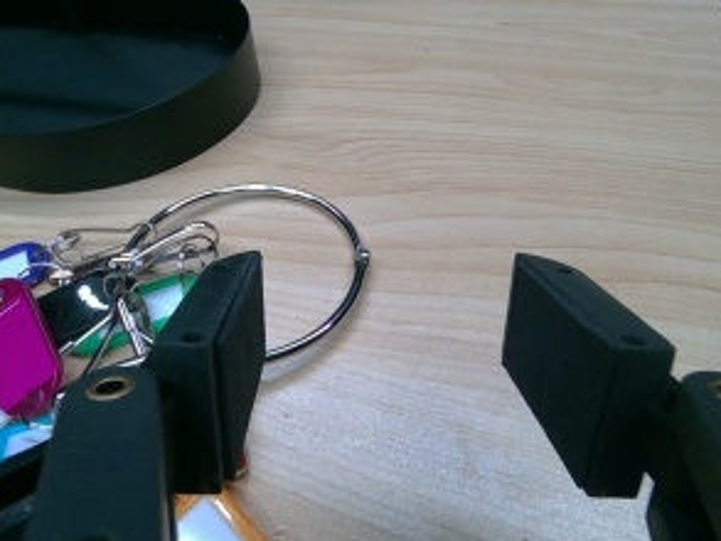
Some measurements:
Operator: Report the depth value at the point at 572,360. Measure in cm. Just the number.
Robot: 8.3
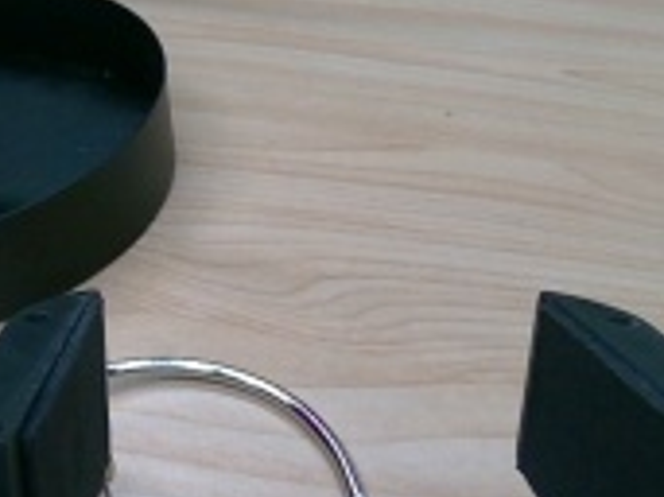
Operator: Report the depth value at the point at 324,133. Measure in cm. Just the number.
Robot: 28.1
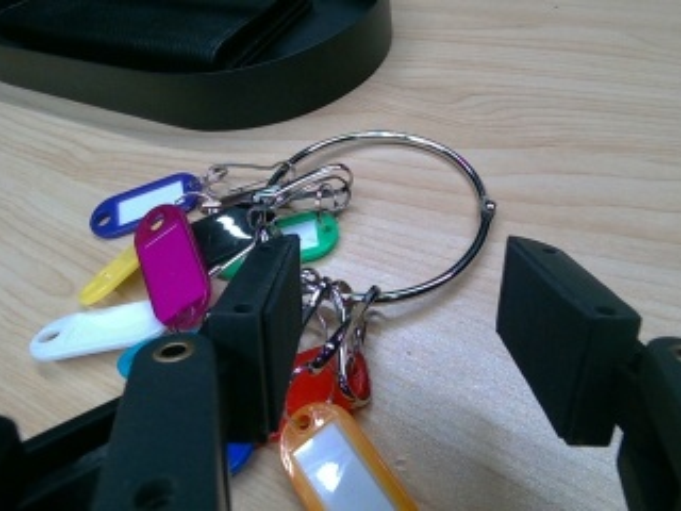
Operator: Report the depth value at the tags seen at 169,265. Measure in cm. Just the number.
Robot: 15.5
